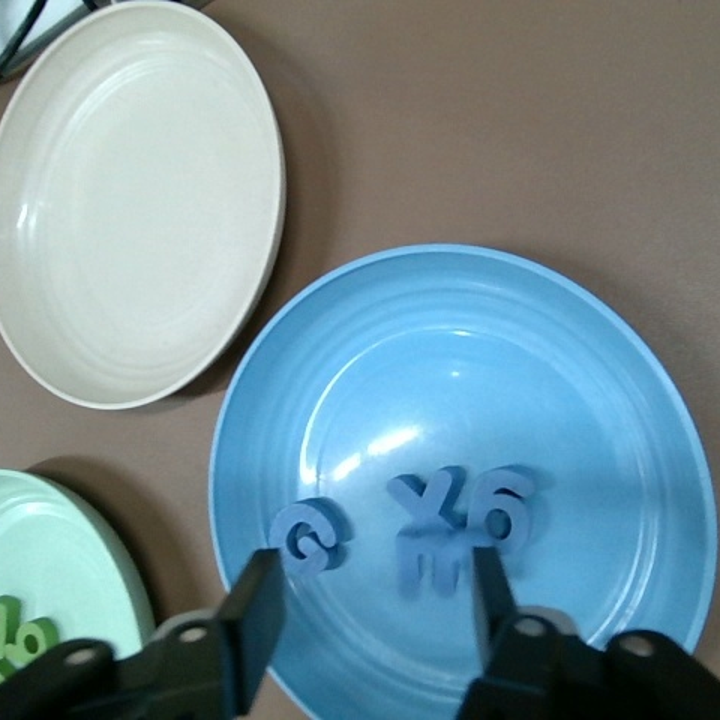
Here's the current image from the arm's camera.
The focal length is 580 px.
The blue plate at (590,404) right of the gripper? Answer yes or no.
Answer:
Yes
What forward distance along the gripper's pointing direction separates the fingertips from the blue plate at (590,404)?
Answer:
~5.3cm
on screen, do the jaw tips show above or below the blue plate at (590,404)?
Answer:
Below
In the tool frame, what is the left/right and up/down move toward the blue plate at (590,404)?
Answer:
Right by 7.6cm, up by 3.8cm
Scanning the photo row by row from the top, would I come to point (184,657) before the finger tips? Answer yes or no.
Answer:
No
